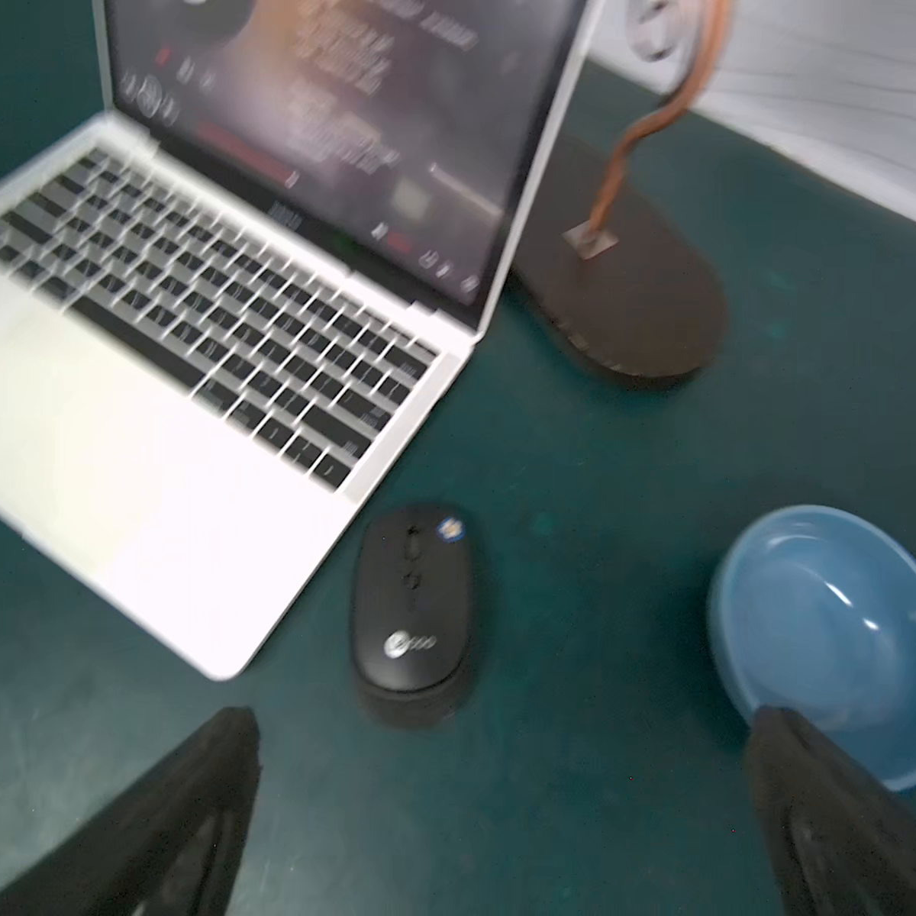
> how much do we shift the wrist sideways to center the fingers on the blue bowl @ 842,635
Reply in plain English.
Just about 19.0 centimetres to the right.
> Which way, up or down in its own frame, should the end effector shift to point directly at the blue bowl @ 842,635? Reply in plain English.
In the tool frame, the vertical direction toward the blue bowl @ 842,635 is down.
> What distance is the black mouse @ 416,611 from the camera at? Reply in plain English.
The black mouse @ 416,611 sits about 23.9 centimetres away.
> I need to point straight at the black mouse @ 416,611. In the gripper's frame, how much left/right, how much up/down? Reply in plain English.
Move the gripper 3.6 centimetres to the left and 8.2 centimetres down.
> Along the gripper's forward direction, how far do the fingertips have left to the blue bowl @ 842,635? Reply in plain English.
Around 14.8 centimetres to go.
